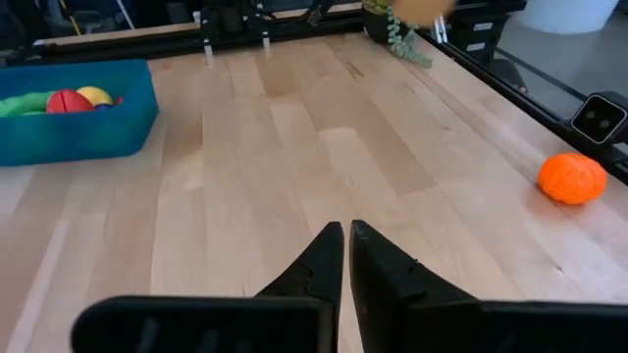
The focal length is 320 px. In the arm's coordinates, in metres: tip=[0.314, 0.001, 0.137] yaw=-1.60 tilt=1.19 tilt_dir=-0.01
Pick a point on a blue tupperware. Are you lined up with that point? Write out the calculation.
Blue tupperware: at (79, 132)
Spot straight below the gripper: below the image
Offset right in the image ≈ -0.272 m
Offset up in the image ≈ 0.218 m
Image right, in the arm's axes = (cos(yaw), sin(yaw)) = (cos(-1.60), sin(-1.60)) = (-0.029, -1.000)
Image up, in the arm's axes = (-sin(yaw), cos(yaw)) = (1.000, -0.029)
Move = offset right · image right + offset up · image up = -0.272 · (-0.029, -1.000) + 0.218 · (1.000, -0.029) = (0.226, 0.266) m
Goal = tip + move = (0.314, 0.001) + (0.226, 0.266) = (0.540, 0.267) m
Length of the move = √(0.226² + 0.266²) = 0.349 m
Lined up (within 0.02 m)? 0.349 ≥ 0.02, so no
